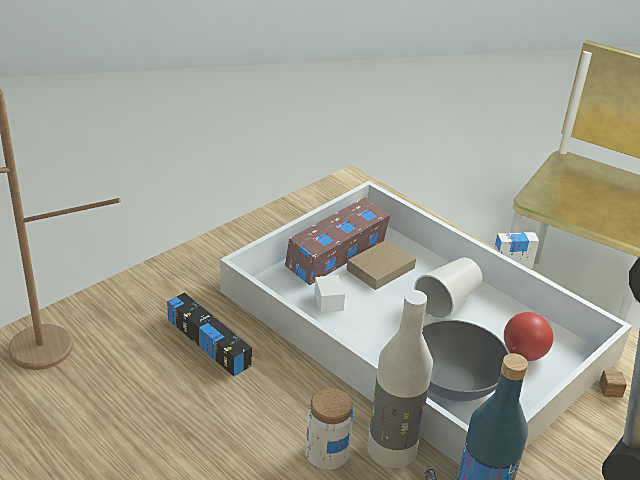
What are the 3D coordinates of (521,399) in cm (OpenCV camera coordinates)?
(33.0, 26.1, 147.9)

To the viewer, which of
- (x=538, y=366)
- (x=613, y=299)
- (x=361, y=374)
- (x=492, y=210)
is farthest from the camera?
(x=492, y=210)

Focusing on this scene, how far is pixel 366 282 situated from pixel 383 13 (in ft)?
9.914

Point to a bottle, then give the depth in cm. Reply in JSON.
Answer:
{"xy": [497, 429], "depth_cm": 114.9}

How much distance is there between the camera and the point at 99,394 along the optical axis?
143.8cm

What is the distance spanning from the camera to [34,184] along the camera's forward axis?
3.495 m

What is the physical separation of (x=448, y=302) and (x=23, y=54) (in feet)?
10.244

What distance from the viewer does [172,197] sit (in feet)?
11.413

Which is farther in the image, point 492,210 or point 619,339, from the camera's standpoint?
point 492,210

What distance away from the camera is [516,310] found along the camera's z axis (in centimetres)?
166.2

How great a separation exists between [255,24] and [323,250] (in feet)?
9.494

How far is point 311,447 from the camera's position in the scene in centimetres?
132.5

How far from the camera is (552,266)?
3.264m

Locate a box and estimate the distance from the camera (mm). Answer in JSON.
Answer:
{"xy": [336, 240], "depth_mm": 1686}

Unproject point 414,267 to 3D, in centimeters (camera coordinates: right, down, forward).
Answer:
(18.2, 5.3, 174.3)

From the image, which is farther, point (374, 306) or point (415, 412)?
point (374, 306)

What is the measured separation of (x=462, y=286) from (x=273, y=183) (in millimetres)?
2069

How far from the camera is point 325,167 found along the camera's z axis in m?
3.721

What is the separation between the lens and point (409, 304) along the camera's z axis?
1.198 metres
